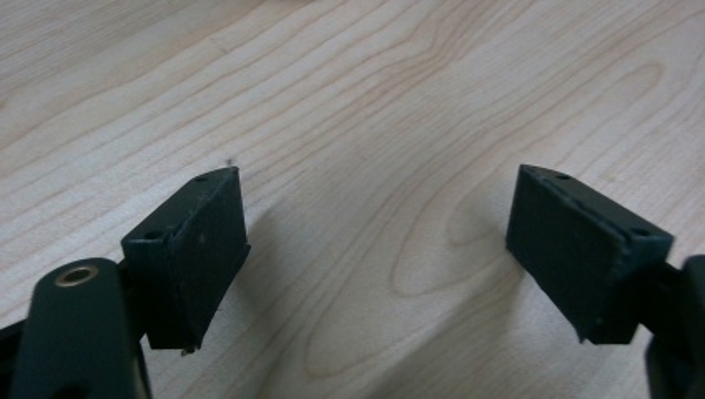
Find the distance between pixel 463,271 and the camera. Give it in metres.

Around 0.100 m.

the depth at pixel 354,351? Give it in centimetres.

9.2 cm or so.

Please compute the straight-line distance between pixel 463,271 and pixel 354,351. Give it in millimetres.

Close to 36 mm.

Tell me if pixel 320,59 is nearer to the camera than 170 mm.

yes

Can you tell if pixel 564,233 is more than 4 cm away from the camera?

yes

